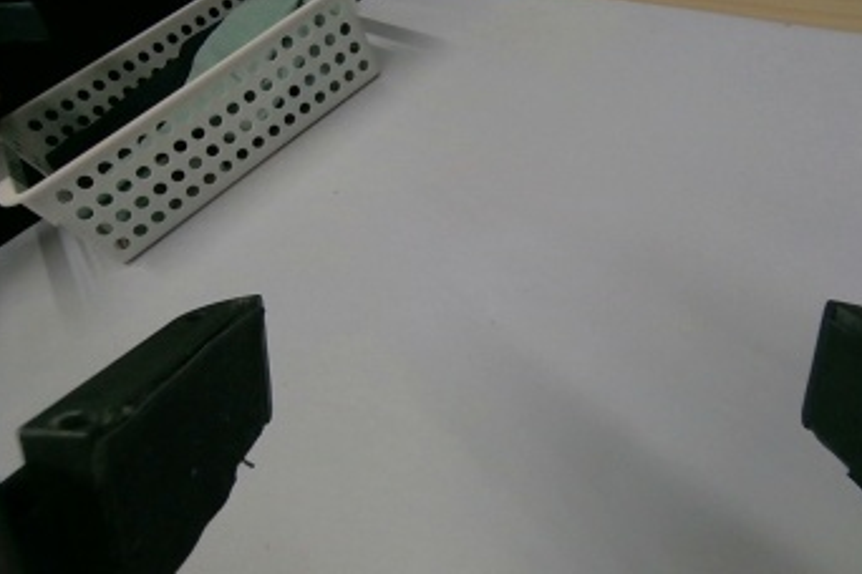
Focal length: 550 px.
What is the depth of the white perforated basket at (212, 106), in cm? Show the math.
True size ≈ 24.1 cm
Edge pixels: (31, 210), (354, 13)
Apparent size = √((354 - 31)² + (210 - 13)²) = 378 px
Depth = focal length · true size / apparent size = 550 · 24.1 / 378 = 35.1 cm
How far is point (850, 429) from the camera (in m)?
0.081
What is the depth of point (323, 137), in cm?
40.2
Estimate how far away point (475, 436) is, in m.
0.213
